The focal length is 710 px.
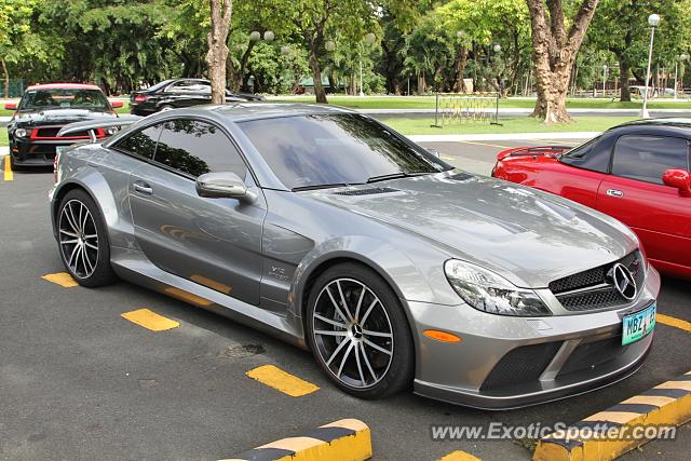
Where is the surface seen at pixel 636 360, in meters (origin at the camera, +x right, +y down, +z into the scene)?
(1.48, 0.66, 3.61)

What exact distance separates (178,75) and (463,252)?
185 ft

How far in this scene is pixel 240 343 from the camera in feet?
14.7

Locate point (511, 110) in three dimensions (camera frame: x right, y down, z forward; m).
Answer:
(8.13, -5.88, 34.94)

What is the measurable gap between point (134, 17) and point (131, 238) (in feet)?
142

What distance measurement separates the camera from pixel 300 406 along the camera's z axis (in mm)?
3631

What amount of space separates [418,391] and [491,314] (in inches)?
21.1

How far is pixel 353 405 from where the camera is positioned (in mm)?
3633

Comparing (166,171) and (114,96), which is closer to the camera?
(166,171)

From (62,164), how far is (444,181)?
3.21m

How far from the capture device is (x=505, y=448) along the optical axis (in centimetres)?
323

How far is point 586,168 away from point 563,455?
370 centimetres

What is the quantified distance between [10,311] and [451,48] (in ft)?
182

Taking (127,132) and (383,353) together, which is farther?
(127,132)

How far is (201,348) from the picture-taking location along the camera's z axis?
4.41 meters

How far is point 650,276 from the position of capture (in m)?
4.02

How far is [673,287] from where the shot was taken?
19.2ft

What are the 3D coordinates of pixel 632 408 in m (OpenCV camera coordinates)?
(1.33, 0.82, 3.29)

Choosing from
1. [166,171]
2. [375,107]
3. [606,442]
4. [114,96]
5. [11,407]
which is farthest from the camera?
[114,96]

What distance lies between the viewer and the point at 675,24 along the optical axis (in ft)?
138

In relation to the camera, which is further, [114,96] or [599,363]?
[114,96]

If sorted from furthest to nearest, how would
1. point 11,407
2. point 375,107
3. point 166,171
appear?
1. point 375,107
2. point 166,171
3. point 11,407

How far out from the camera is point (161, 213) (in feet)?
15.6
